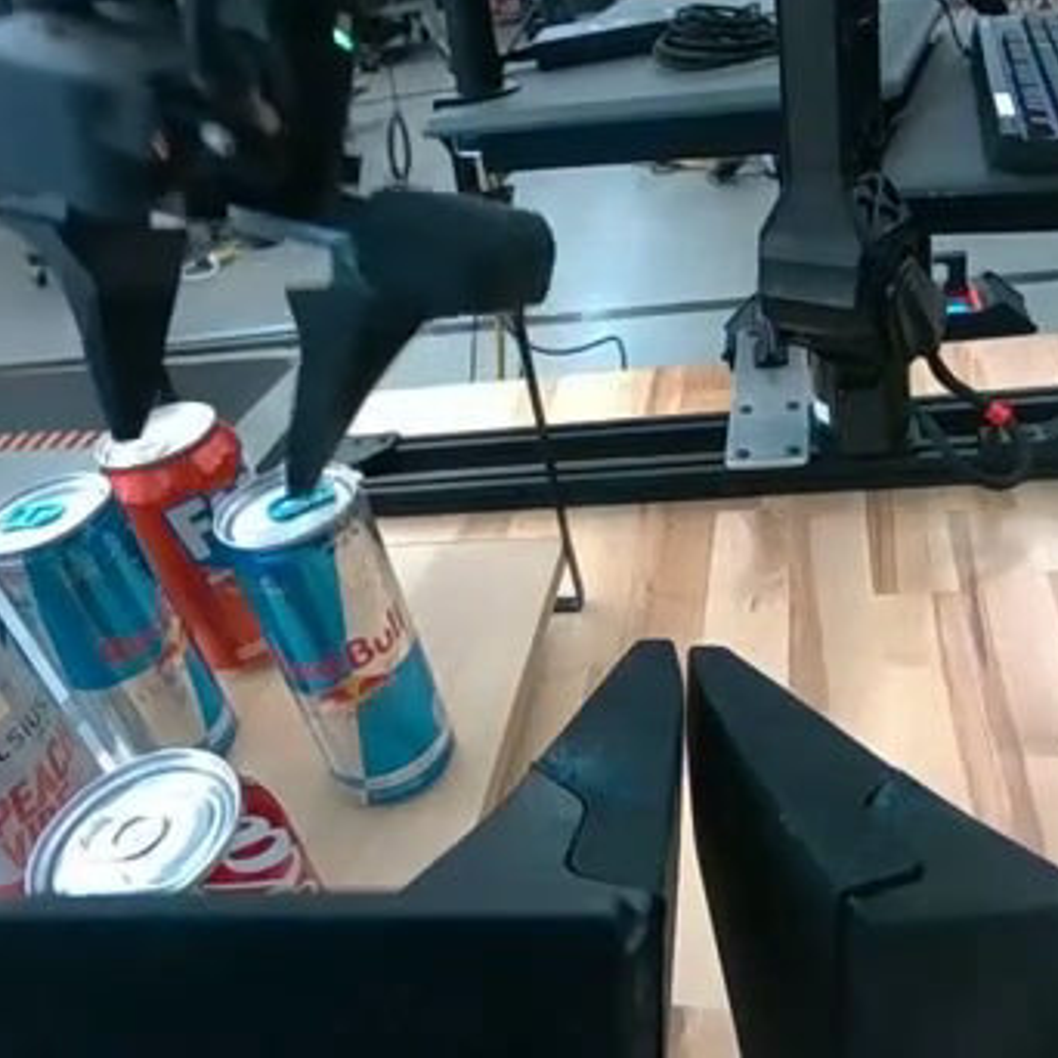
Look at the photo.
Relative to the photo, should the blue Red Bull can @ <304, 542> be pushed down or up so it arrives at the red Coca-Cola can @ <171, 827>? down
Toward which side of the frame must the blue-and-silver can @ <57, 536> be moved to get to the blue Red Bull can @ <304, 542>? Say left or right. right
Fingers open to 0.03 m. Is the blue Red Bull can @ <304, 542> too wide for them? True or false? true
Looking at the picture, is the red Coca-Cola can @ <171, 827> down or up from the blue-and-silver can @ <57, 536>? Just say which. down
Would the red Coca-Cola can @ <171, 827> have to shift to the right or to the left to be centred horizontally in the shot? right
